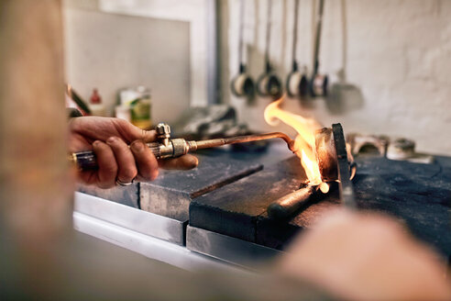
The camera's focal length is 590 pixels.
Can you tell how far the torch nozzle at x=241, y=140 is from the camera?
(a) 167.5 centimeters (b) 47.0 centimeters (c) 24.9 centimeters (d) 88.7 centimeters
(d)
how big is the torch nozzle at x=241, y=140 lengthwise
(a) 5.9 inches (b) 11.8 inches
(a)
